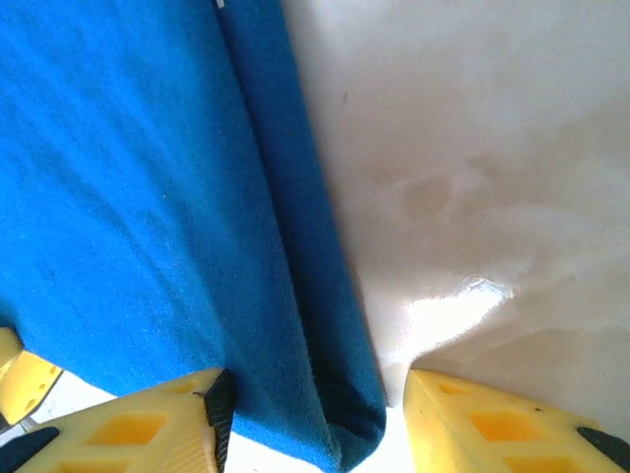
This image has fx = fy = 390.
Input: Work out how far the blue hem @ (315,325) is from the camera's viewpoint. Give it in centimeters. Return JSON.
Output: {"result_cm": 9}
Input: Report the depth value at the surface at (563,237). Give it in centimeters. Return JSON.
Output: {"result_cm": 6}
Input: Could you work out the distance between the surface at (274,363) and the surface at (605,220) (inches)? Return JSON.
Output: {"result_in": 3}
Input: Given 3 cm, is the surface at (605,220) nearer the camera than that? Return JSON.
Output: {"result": false}
